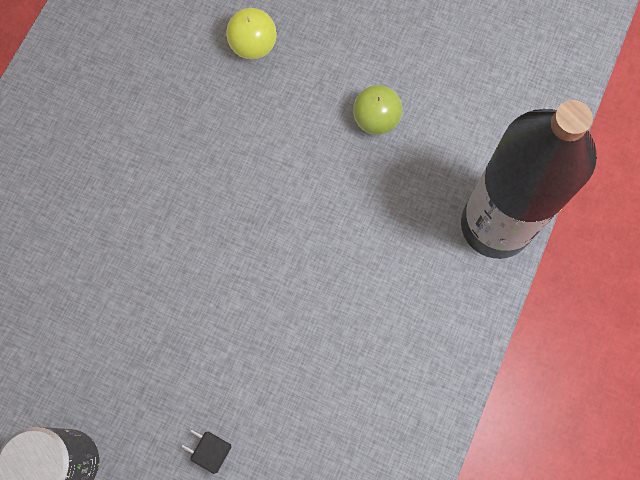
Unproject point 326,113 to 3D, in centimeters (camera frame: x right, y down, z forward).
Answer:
(0.8, -16.1, 96.6)

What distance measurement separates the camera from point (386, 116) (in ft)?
2.98

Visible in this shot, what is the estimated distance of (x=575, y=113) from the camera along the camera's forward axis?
62.4 centimetres

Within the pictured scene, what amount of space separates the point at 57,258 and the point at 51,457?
26.2cm

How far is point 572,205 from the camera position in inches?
65.06

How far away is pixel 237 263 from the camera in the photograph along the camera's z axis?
3.009 ft

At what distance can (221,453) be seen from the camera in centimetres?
84.5

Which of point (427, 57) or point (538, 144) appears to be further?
point (427, 57)

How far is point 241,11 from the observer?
37.30 inches

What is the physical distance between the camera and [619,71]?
1.73 metres

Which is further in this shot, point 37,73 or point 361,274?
point 37,73

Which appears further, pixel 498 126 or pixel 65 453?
pixel 498 126

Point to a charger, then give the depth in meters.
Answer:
[209, 451], 0.846 meters

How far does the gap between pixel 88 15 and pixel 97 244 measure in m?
0.32

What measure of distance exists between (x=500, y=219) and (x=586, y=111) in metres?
0.18

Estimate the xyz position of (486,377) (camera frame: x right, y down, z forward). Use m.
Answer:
(0.192, 0.159, 0.875)

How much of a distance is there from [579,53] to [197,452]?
0.69m

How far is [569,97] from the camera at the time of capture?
3.166 ft
